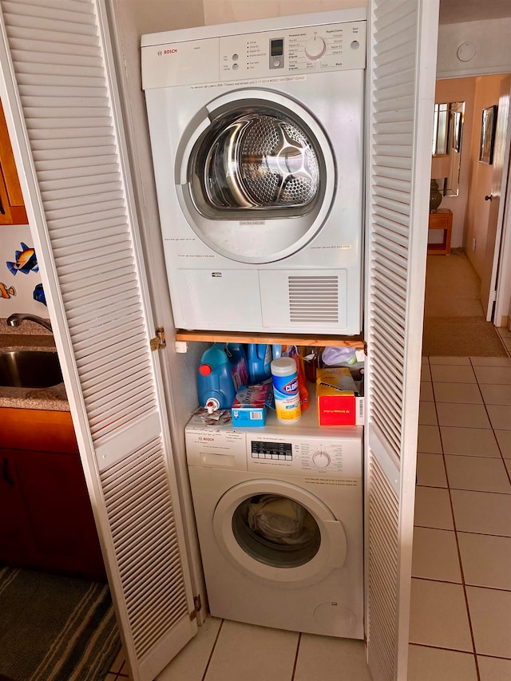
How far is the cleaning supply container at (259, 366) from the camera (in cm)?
184.1
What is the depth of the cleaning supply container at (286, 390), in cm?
160.2
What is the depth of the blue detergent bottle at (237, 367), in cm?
183.7
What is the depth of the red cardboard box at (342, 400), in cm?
155.3
